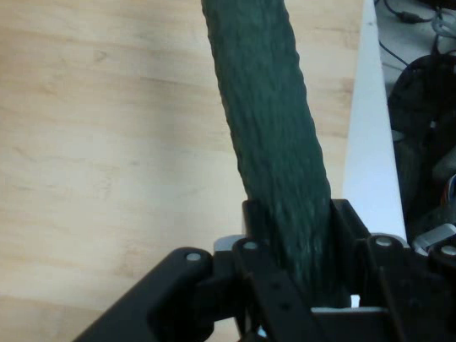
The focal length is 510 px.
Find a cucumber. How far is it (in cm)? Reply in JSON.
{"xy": [269, 120], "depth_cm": 19.2}
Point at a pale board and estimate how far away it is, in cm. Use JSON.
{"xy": [72, 138], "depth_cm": 36.6}
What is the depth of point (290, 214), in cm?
18.6
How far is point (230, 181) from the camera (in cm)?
35.7
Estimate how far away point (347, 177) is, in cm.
36.0
